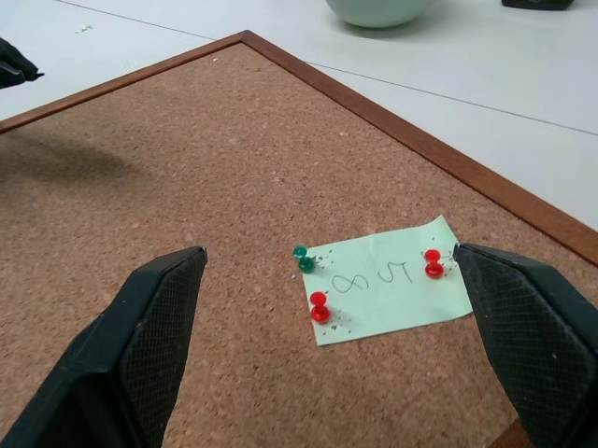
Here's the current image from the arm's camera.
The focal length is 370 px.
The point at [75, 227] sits 209 millimeters from the camera.
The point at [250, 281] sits 172 millimeters from the camera.
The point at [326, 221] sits 191 millimeters from the camera.
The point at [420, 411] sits 129 millimeters from the camera.
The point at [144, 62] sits 374 millimeters from the camera.
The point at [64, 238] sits 205 millimeters from the camera.
